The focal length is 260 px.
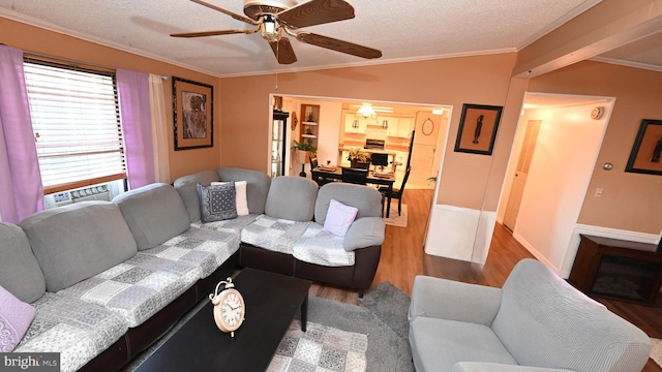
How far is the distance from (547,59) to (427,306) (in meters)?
2.43

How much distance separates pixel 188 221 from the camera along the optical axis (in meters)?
2.86

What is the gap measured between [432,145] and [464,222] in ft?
15.7

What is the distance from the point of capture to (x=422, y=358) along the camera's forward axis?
58.6 inches

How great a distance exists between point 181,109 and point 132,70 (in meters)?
0.72

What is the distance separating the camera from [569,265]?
10.9ft

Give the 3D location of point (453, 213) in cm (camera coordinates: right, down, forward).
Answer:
(168, 38, 359)

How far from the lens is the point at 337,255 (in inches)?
99.4

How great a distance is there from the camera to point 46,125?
2.06m

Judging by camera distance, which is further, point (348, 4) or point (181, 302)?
point (181, 302)

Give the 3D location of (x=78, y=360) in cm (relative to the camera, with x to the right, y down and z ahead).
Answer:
(-129, 89, 134)

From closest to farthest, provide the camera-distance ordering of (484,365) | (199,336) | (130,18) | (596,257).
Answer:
(484,365) → (199,336) → (130,18) → (596,257)

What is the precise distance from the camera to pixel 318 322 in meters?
2.24

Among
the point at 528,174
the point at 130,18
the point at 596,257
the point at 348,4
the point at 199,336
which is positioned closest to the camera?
the point at 348,4

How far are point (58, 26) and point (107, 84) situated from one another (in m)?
0.53

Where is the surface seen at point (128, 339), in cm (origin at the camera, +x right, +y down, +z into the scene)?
(-127, 97, 165)

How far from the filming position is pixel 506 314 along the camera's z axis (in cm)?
169

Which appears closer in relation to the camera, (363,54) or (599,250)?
(363,54)

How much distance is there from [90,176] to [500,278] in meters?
4.57

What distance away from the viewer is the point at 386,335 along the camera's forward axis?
7.07 feet

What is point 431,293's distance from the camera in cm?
185

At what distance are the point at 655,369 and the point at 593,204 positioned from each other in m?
1.78
